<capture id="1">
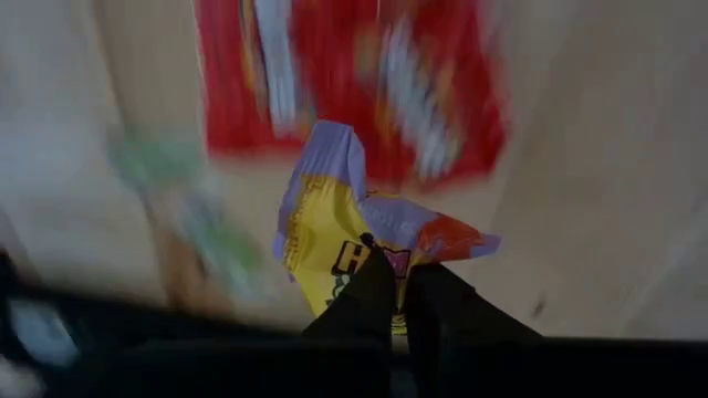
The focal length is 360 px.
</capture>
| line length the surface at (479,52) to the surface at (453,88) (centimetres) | 1.6 |
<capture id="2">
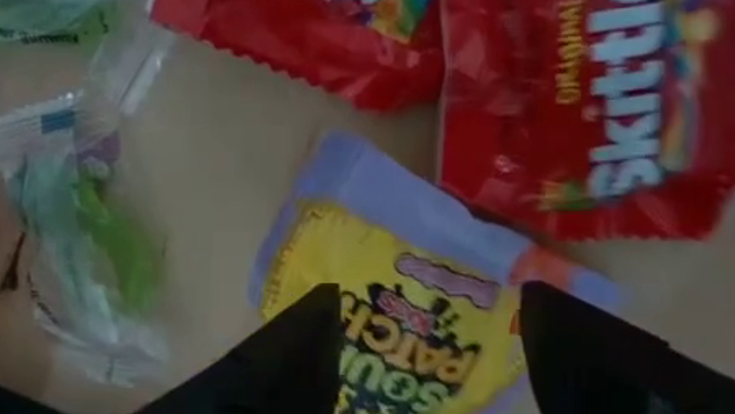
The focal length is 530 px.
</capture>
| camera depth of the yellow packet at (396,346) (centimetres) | 11.6 |
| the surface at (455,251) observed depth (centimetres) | 11.1 |
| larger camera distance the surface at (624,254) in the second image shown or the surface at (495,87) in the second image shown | surface at (624,254) in the second image shown |
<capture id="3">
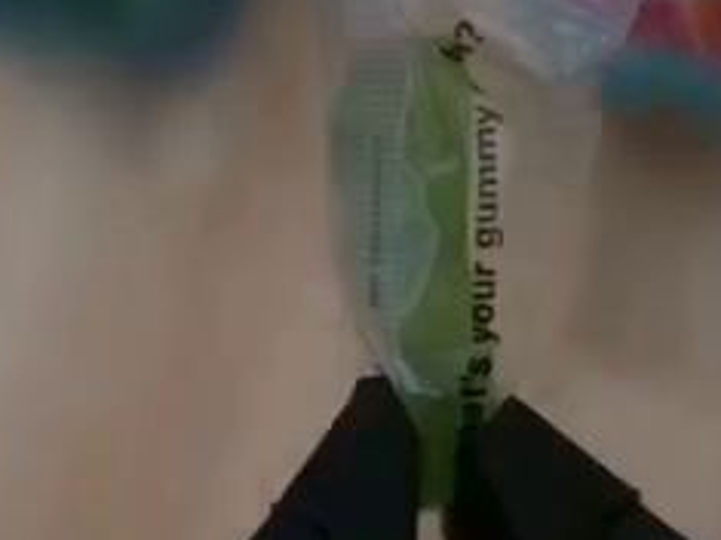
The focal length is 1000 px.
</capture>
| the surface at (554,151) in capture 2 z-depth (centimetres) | 10.6 |
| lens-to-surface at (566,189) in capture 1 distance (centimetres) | 15.4 |
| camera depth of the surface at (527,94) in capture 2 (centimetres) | 10.3 |
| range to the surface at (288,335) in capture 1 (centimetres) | 21.6 |
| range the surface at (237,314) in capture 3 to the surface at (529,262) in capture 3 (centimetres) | 6.9 |
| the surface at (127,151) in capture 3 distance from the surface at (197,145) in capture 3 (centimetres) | 1.9 |
